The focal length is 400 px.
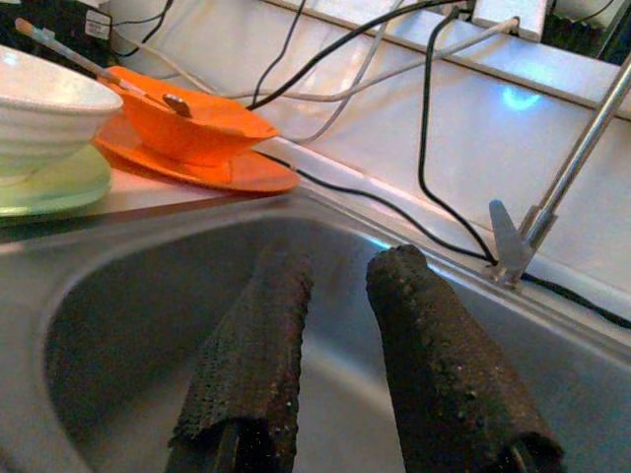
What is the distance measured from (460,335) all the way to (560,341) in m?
0.383

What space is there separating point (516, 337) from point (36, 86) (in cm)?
46.4

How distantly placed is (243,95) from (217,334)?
543mm

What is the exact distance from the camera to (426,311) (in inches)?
2.90

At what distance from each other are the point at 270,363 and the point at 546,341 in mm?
402

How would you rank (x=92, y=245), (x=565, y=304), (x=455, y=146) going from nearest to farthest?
(x=92, y=245) < (x=565, y=304) < (x=455, y=146)

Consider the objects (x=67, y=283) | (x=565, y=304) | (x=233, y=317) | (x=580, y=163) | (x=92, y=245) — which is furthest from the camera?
(x=565, y=304)

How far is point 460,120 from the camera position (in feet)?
1.546

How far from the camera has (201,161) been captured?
16.42 inches

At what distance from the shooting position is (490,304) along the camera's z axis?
397 mm

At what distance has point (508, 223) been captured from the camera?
388 millimetres

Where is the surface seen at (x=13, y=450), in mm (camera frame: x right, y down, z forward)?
(-92, 67, 120)

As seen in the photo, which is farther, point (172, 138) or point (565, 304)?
point (565, 304)

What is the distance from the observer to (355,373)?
0.459m

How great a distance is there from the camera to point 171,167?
391 mm

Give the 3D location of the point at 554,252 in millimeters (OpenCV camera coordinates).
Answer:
(280, 25, 461)

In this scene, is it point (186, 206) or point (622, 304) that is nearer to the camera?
point (186, 206)

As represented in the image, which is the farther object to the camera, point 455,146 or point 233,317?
point 455,146

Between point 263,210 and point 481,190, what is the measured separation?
0.268 metres

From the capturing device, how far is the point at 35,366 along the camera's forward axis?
149 mm

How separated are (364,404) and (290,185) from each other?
0.260 metres

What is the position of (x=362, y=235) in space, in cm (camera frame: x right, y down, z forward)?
(5.1, 0.4, 43.4)

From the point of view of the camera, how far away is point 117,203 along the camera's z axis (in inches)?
11.33
